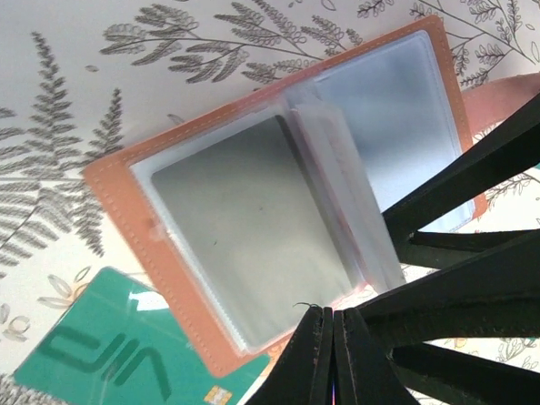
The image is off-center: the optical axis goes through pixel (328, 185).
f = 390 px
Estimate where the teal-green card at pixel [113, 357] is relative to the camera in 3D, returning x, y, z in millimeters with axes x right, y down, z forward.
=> (-87, 69, 157)
